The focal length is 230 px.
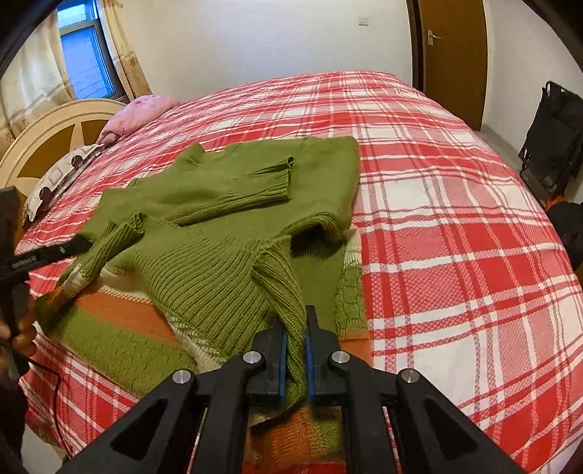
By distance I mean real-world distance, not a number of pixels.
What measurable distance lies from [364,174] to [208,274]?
0.191 m

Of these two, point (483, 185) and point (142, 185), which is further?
point (142, 185)

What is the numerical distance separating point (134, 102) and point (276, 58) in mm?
1296

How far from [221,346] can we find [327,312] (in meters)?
0.068

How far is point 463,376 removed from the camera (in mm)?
88

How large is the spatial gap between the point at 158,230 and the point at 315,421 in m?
0.222

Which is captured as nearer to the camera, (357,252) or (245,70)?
(357,252)

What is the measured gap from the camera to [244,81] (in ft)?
5.970

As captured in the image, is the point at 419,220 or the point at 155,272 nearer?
the point at 155,272

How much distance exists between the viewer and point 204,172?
28.8 centimetres

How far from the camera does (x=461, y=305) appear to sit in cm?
11.9

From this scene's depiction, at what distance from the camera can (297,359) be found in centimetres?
9.4

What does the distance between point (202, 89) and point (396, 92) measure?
6.934 feet

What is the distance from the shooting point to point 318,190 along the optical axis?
206mm

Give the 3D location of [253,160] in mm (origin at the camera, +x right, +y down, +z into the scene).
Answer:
(-51, -102, 290)

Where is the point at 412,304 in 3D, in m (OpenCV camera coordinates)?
(0.080, 0.043, 0.130)

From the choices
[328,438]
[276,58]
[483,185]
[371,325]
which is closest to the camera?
[328,438]

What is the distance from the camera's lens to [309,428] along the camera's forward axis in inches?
3.41

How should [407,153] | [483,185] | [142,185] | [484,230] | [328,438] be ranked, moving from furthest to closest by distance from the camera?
[142,185] > [407,153] > [483,185] > [484,230] > [328,438]

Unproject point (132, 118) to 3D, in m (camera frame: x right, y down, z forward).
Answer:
(-0.986, -0.758, 1.020)

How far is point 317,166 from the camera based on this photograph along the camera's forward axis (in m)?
0.242

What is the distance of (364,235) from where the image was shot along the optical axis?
179mm

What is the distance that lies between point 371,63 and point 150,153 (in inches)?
82.27
